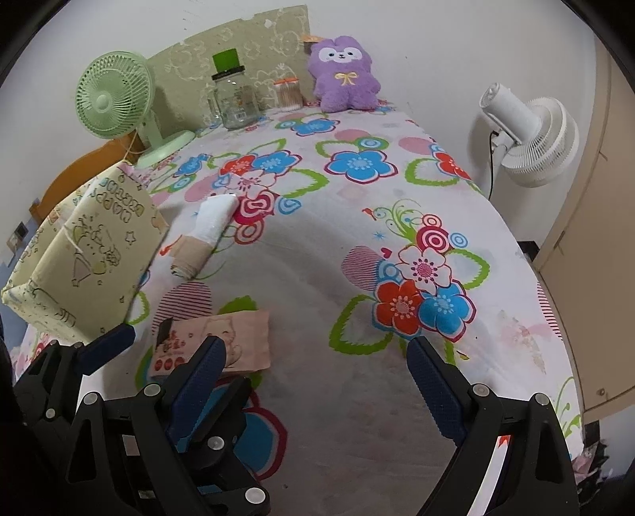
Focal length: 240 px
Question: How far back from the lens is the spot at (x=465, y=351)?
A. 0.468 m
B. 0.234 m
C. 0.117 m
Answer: C. 0.117 m

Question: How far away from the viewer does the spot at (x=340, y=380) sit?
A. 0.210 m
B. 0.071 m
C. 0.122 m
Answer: C. 0.122 m

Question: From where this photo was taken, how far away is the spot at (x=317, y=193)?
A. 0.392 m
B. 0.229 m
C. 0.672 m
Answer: B. 0.229 m

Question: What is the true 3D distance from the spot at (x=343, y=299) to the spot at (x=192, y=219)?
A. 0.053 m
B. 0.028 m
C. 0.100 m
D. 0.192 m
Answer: D. 0.192 m

